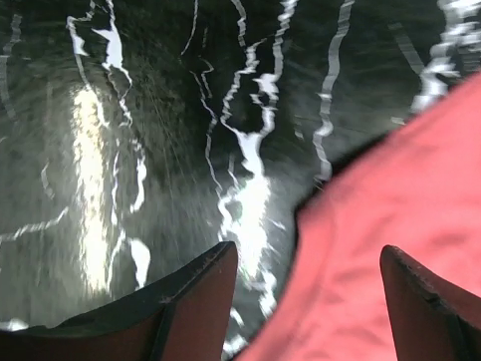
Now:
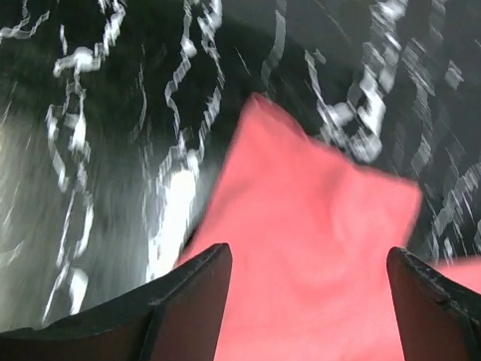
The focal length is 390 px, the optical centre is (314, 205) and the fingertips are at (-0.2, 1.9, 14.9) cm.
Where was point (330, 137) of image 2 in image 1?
[455, 43]
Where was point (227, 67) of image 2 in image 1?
out of view
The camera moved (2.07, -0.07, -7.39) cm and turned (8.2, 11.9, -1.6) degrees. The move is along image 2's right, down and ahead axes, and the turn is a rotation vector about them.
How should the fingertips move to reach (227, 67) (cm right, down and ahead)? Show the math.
Match in image 1: out of view, so can't triangulate
Depth ≈ 25.1 cm
Right of the camera = (x - centre x) · depth / focal length = (227 - 314) · 25.1 / 390 = -5.6 cm
Down from the camera = (y - centre y) · depth / focal length = (67 - 205) · 25.1 / 390 = -8.9 cm
Offset = (right, down, depth) - fingertips = (-5.6, -8.9, 25.1) - (-0.2, 1.9, 14.9) = (-5.4, -10.8, 10.2) cm
Between the fingers? no
